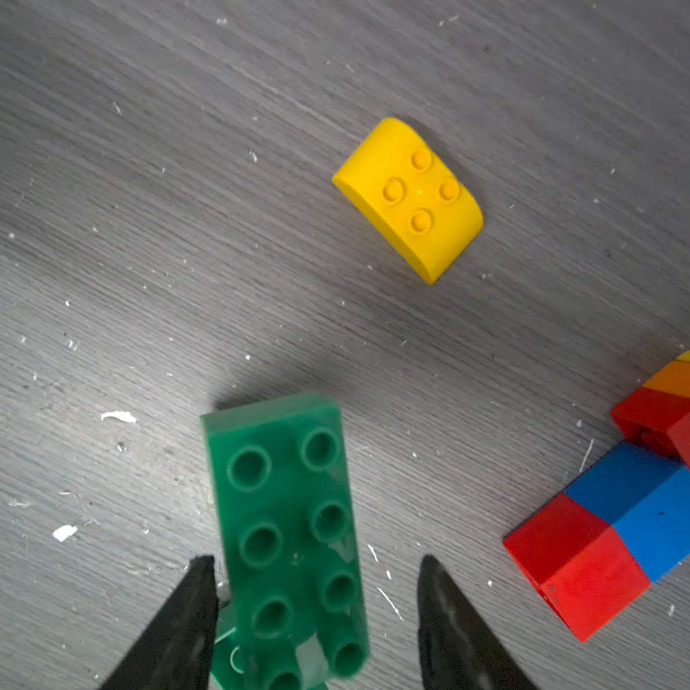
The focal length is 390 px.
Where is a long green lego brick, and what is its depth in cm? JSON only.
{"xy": [291, 630], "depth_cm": 9.2}
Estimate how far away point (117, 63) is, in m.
0.17
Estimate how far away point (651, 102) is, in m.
0.17
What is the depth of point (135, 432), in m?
0.18
